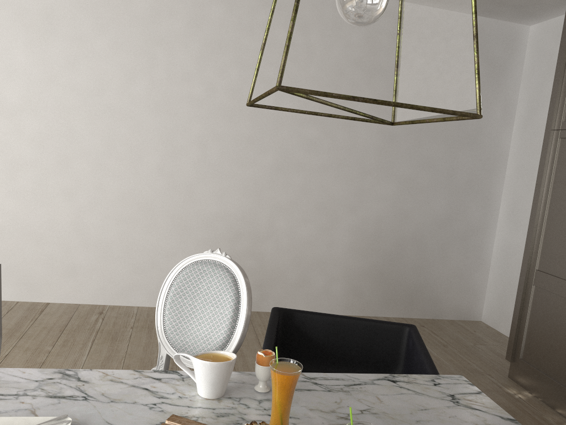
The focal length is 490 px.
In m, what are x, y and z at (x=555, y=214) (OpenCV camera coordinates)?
(1.50, 0.01, 2.70)

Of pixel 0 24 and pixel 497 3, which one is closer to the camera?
pixel 0 24

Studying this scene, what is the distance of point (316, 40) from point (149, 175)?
4.95 ft

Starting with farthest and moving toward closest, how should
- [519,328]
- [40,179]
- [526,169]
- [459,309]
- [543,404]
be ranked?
[459,309] → [526,169] → [40,179] → [519,328] → [543,404]

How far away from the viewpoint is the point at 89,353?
266 cm

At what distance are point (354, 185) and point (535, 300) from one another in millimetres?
1453

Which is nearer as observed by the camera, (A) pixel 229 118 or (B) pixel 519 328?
(B) pixel 519 328

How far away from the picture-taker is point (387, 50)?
359 cm

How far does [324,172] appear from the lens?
362 centimetres

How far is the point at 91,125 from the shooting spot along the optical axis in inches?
128

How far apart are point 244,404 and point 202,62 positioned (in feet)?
8.74

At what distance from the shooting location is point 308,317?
6.21 ft

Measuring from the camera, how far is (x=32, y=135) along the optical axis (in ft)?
10.5

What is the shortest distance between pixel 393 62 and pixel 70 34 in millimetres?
2232

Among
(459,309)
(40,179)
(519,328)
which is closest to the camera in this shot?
(519,328)

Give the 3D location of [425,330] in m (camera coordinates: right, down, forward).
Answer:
(1.06, 0.88, 3.67)

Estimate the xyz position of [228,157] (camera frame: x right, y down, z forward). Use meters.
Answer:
(-0.38, -0.39, 3.47)

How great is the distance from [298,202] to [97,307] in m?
1.58

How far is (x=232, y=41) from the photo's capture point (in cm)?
336

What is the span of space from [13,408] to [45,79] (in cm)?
264

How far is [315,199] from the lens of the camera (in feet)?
11.9

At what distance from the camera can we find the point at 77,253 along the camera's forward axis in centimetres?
335

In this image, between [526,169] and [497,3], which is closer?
[497,3]
